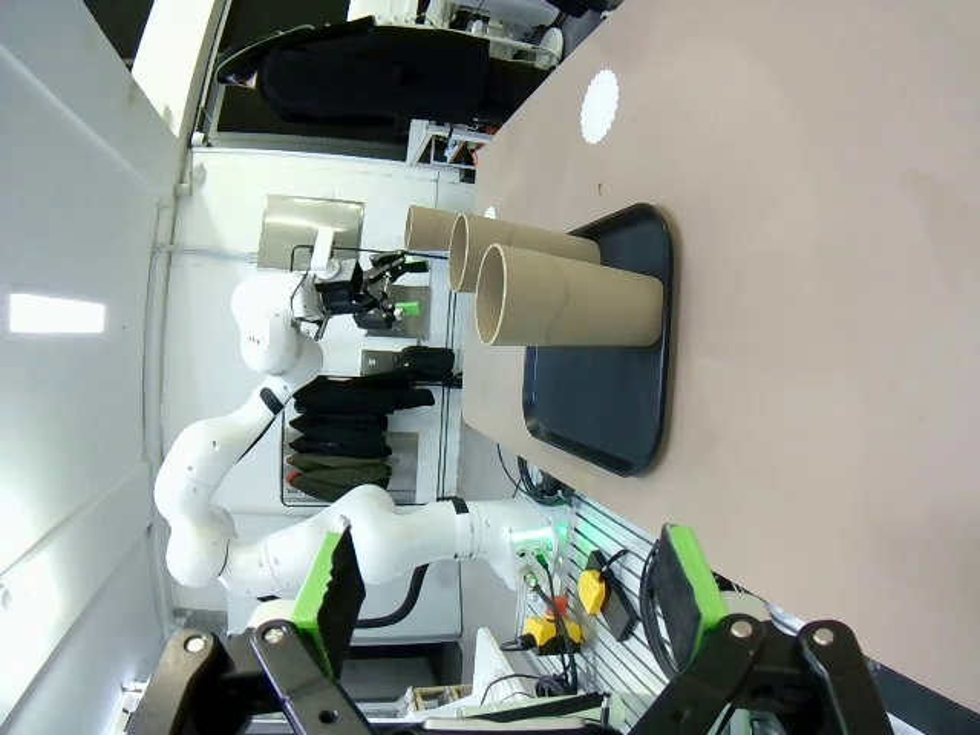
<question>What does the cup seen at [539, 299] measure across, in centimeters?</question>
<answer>roughly 7.2 cm</answer>
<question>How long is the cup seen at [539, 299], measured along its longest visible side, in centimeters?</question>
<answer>roughly 16.8 cm</answer>
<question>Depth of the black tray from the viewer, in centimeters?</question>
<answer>roughly 61.4 cm</answer>
